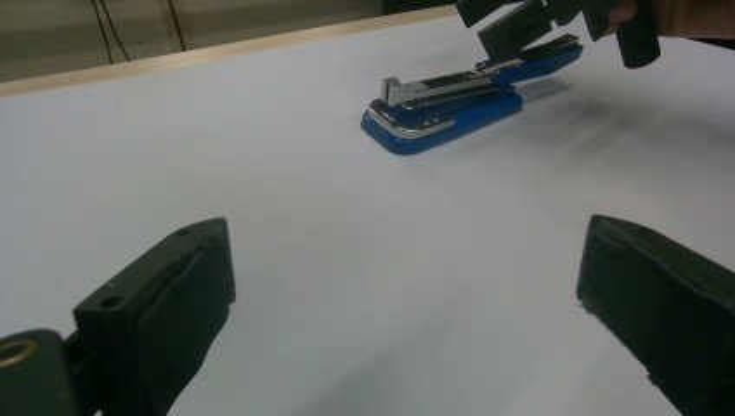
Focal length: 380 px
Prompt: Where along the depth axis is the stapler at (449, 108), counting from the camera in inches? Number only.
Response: 11

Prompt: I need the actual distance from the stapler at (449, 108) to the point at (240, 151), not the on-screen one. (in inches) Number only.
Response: 6

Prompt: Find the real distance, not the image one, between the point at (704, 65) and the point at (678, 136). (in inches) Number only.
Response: 7

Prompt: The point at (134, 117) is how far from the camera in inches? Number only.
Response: 11

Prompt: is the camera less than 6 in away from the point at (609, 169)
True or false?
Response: False.

